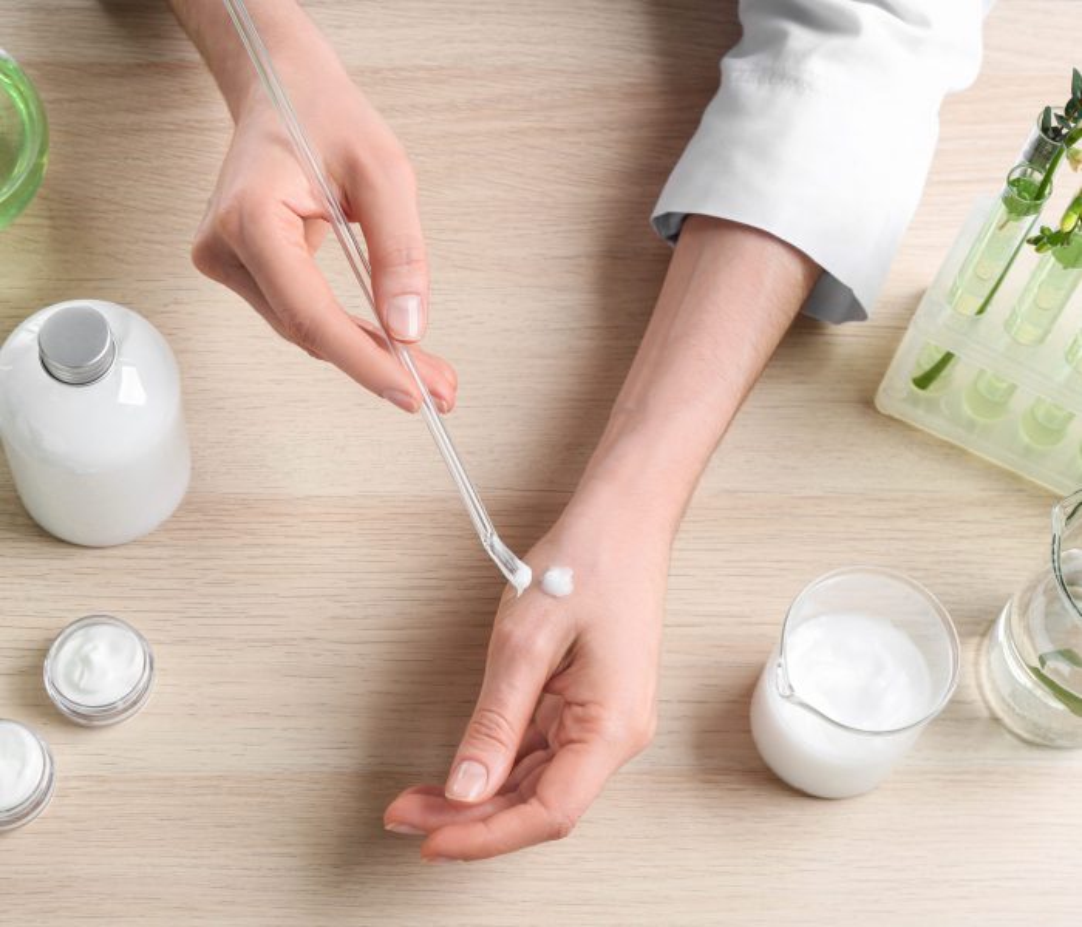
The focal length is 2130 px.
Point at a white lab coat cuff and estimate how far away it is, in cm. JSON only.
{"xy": [810, 173], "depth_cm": 95.2}
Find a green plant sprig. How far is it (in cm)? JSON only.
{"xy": [1065, 139], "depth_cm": 83.7}
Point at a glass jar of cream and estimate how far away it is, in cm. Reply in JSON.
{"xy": [99, 671], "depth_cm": 88.2}
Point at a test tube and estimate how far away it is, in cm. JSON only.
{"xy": [999, 240], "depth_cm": 88.8}
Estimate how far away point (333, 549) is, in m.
0.925
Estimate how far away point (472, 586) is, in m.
0.924
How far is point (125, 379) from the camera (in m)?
0.862
